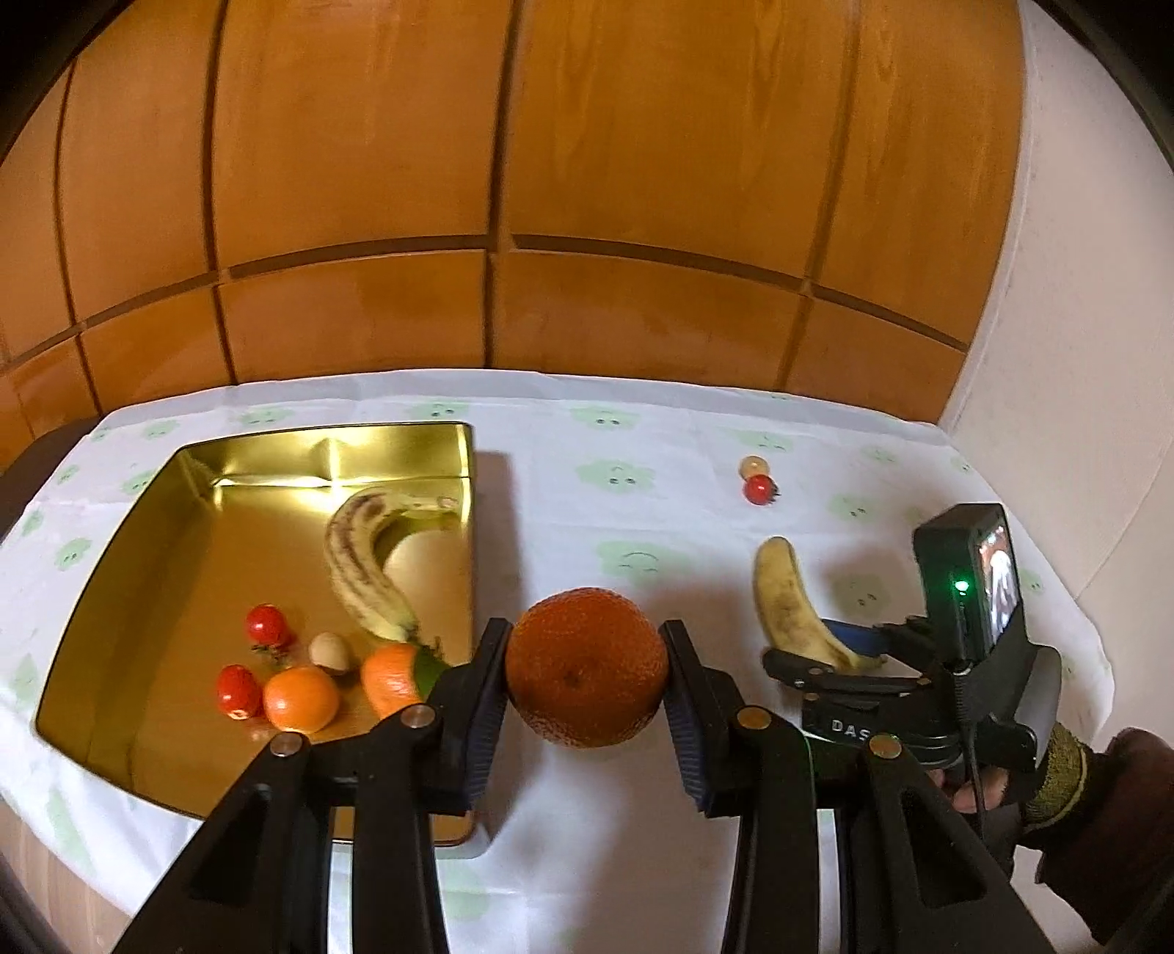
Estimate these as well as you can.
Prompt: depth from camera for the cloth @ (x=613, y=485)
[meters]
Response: ~0.376 m

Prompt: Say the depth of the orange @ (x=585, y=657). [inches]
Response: ~3.6 in

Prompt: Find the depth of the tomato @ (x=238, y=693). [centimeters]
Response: ~16.9 cm

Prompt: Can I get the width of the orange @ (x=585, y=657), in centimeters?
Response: ~3.7 cm

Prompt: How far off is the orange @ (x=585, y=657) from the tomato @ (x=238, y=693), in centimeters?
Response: ~20.6 cm

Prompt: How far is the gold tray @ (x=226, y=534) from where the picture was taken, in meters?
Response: ~0.274 m

